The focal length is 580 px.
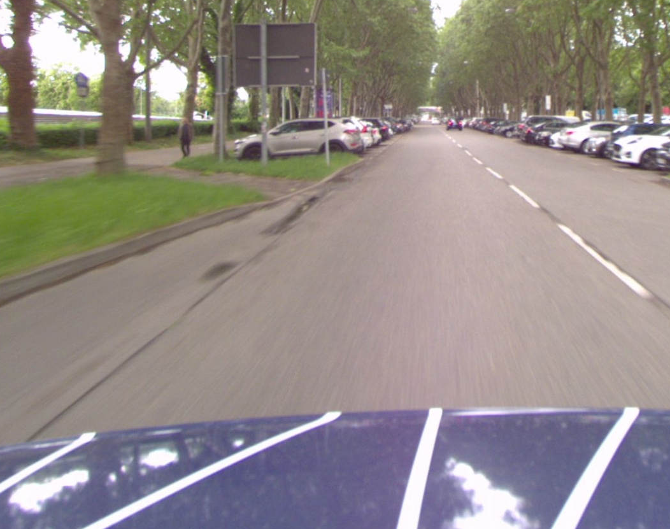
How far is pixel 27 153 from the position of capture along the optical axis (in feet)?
73.1

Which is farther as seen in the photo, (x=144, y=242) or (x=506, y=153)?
(x=506, y=153)

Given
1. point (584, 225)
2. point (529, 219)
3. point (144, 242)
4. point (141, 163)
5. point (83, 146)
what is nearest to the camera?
point (144, 242)

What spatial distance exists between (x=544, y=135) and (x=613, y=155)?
11905 millimetres

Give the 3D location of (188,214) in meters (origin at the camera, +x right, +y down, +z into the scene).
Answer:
(-2.01, -0.76, 8.86)

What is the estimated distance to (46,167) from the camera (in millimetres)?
20577

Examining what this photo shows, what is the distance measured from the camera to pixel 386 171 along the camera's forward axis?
17.3m

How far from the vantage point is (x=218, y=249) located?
26.6ft

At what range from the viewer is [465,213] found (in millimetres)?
9827

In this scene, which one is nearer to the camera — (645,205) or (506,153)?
(645,205)

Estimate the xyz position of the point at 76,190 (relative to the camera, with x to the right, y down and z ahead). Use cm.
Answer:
(-523, -166, 1320)

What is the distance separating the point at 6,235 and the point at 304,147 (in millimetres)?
13345

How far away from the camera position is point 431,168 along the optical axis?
17.9 metres

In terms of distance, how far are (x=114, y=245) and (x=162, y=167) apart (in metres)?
14.6

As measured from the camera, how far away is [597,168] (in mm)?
17517

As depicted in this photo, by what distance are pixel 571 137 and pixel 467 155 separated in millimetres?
4563

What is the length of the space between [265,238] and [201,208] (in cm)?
157

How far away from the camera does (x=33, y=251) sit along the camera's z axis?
23.3ft

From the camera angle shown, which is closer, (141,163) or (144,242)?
(144,242)

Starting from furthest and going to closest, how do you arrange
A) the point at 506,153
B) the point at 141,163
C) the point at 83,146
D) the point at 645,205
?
the point at 83,146
the point at 506,153
the point at 141,163
the point at 645,205

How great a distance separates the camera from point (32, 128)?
2231 cm

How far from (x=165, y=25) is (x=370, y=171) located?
1128 inches

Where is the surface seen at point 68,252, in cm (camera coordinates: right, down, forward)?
(-277, -21, 700)
